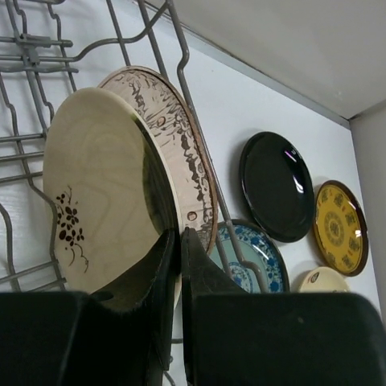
Give me the depth of the cream plate seen at (93, 185). I need it in cm. Just the number.
20.8

Which one is more in the foreground, the spot at (74, 160) or the pinkish plate seen at (178, 153)?
pinkish plate seen at (178, 153)

Work out which of the spot at (53, 277) and the spot at (366, 244) is closer to the camera.
spot at (53, 277)

How far is the pinkish plate seen at (178, 153) located from the cream plate seen at (93, 185)? I need it in cm. Just the number.
7.2

does the spot at (241, 158) exceed 83 centimeters in distance from the camera
no

Give me the range from the camera to the spot at (166, 80). I need it in cm. Just the number.
17.9

